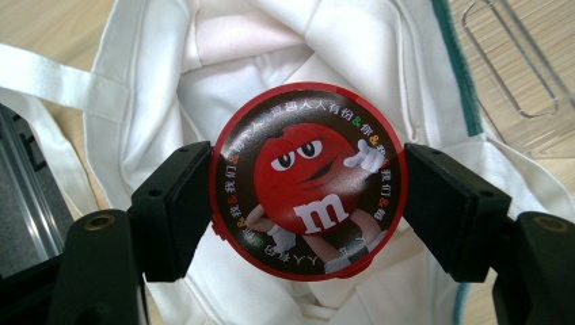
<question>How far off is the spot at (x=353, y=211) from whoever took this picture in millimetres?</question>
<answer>87</answer>
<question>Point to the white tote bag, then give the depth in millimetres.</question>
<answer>(x=224, y=54), 238 millimetres</answer>
